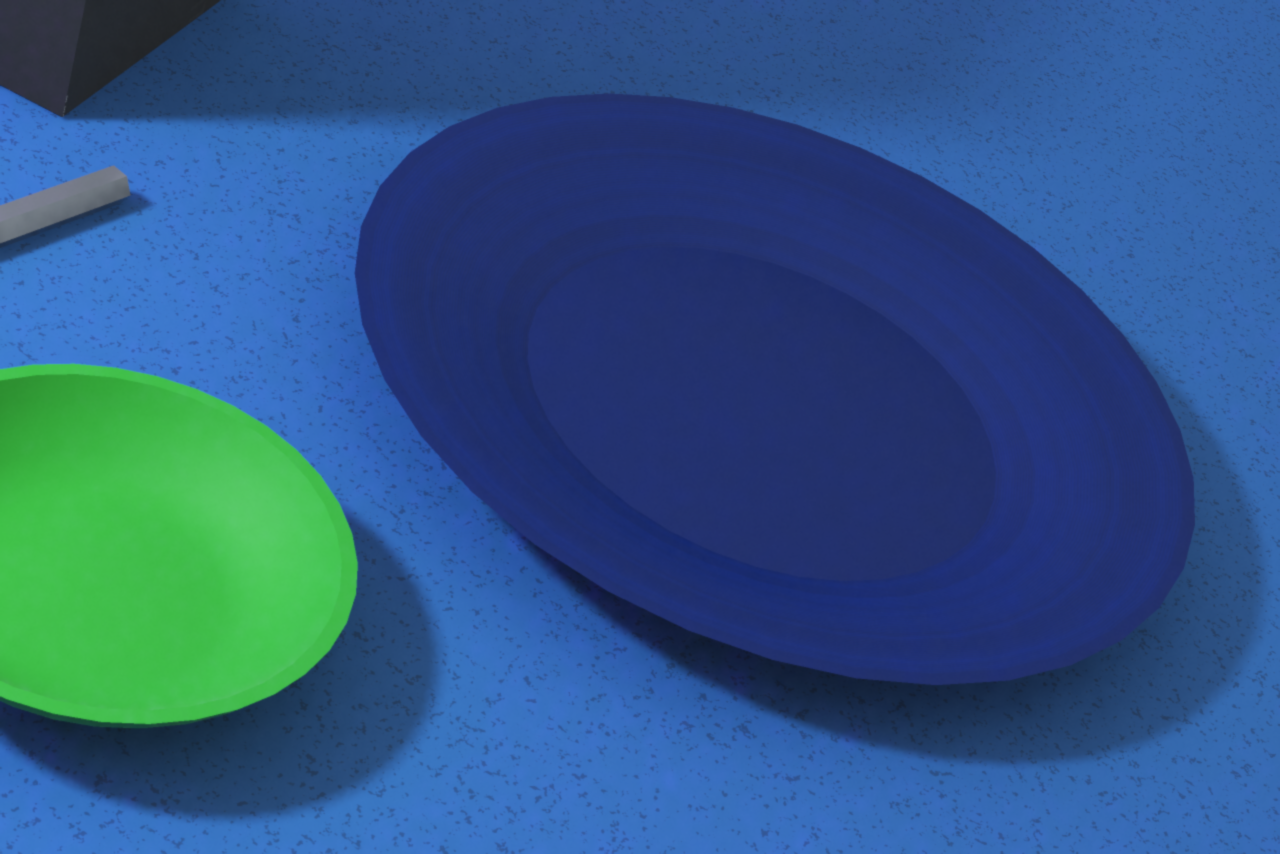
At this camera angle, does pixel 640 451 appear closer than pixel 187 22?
Yes

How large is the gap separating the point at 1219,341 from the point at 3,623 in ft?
1.12

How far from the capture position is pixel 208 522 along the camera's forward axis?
47.7cm

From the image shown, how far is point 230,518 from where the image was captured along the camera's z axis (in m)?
0.48

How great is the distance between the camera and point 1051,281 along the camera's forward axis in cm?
61.3

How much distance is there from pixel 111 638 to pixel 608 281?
17.3cm

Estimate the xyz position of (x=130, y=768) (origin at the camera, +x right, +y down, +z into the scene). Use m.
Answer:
(-0.089, 0.059, 0.433)

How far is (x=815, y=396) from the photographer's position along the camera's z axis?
57.0cm

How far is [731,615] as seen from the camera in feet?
1.60

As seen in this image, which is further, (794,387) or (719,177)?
(719,177)

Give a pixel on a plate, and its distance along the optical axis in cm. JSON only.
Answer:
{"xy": [775, 389], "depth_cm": 56.8}

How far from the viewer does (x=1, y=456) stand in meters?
0.47

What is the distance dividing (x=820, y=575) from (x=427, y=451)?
3.40 inches

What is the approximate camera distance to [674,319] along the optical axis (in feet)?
1.89

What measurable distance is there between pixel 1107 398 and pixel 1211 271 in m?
0.11

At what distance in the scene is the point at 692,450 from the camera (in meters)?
0.54

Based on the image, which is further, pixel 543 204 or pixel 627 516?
pixel 543 204

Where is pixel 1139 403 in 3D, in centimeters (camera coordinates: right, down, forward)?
(11.7, -0.6, 58.5)
